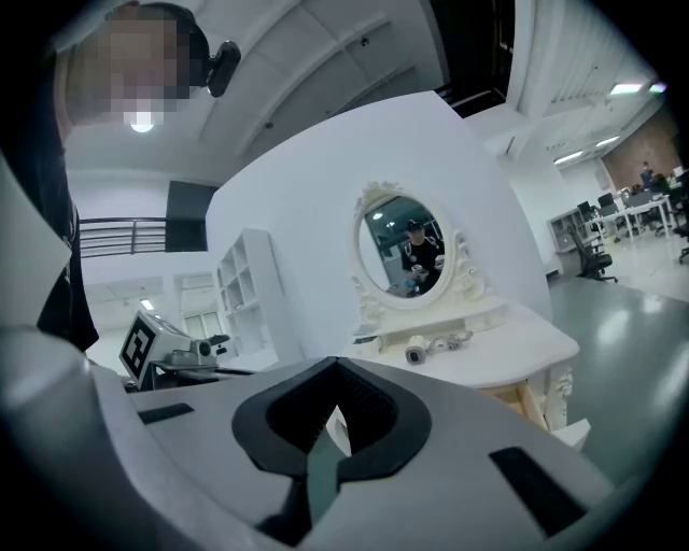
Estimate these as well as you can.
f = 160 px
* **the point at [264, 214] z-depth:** 148.1 centimeters
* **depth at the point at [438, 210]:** 67.6 centimeters
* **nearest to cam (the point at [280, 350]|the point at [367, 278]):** the point at [367, 278]
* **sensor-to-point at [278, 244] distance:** 138.5 centimeters
